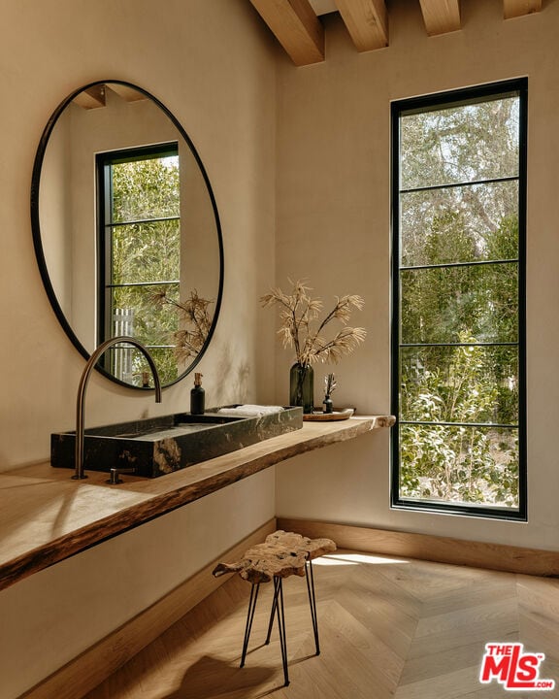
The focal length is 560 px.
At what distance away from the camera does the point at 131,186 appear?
6.85 feet

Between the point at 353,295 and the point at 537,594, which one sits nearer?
the point at 537,594

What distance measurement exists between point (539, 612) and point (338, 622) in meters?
0.86

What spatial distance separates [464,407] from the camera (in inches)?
117

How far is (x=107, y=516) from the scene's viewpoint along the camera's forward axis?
1121 millimetres

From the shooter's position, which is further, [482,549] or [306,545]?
[482,549]

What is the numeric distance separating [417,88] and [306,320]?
1.41m

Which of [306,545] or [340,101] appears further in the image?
[340,101]

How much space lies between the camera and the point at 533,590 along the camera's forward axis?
258 centimetres

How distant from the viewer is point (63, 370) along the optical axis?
181 centimetres

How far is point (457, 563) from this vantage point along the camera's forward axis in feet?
9.48

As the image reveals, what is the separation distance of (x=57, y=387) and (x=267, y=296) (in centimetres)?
138

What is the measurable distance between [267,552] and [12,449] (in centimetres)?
91

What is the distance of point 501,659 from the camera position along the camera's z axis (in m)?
2.01

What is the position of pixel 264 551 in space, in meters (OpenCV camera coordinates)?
(-0.05, 0.71, 1.96)

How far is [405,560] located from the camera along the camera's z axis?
295 cm

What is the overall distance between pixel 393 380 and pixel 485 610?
121 centimetres

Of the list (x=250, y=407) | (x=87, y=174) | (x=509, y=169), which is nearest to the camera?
(x=87, y=174)

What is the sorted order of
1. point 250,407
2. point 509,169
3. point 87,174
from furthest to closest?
point 509,169
point 250,407
point 87,174

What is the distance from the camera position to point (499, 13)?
289 centimetres

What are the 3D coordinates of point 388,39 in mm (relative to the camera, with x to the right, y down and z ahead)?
(607, -1724, 3104)

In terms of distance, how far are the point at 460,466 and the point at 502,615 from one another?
0.81 meters

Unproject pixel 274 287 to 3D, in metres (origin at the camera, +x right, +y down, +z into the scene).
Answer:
(-0.03, -0.37, 3.37)
